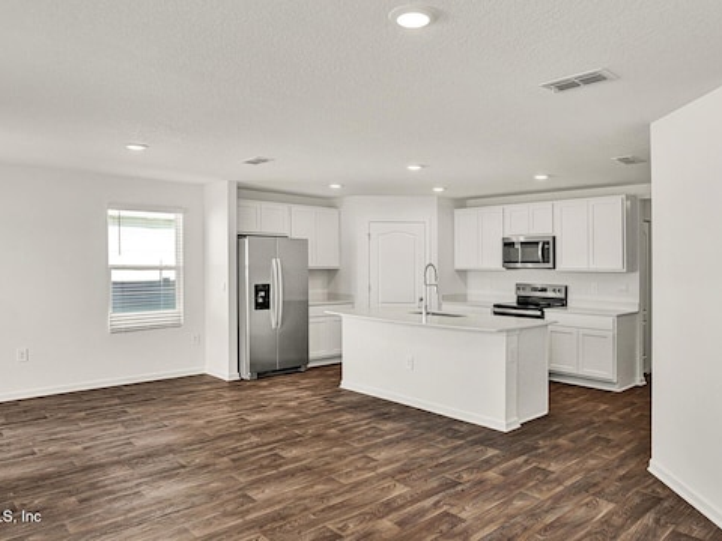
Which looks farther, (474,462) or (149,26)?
(474,462)

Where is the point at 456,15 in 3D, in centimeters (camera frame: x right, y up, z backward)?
(38, 100, -215)

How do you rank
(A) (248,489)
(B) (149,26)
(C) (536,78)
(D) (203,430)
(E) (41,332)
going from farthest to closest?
(E) (41,332) > (D) (203,430) > (A) (248,489) > (C) (536,78) > (B) (149,26)

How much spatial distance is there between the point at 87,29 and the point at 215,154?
262cm

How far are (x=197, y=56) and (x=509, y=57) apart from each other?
1.47 metres

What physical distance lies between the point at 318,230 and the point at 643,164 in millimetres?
4214

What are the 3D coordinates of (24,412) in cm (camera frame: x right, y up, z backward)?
(-311, -132, -525)

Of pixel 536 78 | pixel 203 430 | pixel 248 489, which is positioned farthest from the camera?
pixel 203 430

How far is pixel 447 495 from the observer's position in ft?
10.8

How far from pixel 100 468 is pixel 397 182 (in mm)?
4297

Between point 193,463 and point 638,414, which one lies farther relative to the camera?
point 638,414

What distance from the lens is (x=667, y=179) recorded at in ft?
11.2

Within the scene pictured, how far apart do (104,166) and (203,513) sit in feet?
12.7

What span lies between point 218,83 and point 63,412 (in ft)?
12.4

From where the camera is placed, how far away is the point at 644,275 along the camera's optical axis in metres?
6.48

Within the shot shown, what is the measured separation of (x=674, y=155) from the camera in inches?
132

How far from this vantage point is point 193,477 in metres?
3.62

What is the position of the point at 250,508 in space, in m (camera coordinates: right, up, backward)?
(-0.62, -1.34, -3.13)

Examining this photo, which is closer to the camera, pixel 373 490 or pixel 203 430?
pixel 373 490

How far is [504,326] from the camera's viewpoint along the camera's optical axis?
4644 mm

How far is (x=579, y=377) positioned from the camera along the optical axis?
20.5 feet

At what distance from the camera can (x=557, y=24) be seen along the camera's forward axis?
2217 mm

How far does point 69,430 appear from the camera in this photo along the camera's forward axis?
4.69m
